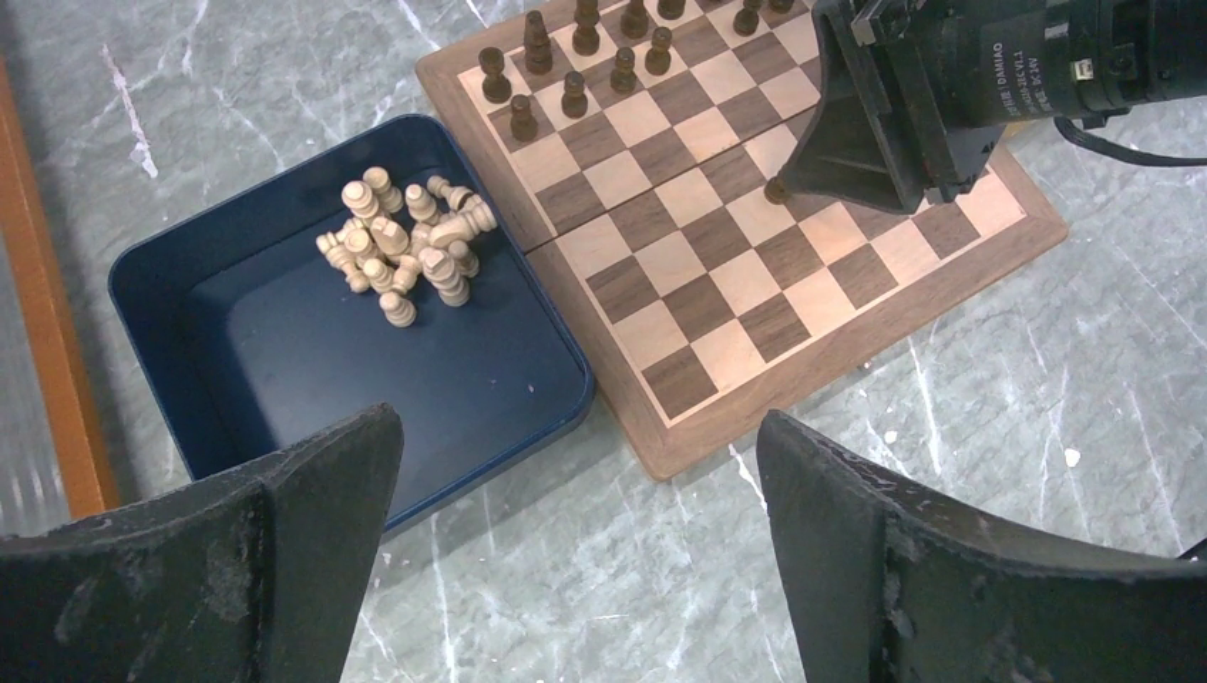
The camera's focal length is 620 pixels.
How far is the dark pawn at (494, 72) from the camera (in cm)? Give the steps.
True size ~ 3.2 cm
Edge pixels: (491, 47), (499, 103)
Apparent size = sqrt((499 - 491)**2 + (103 - 47)**2) = 57 px
Depth = focal length * true size / apparent size = 620 * 3.2 / 57 = 34.8 cm
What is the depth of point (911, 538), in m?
0.075
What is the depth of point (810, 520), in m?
0.110
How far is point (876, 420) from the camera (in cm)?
35.2
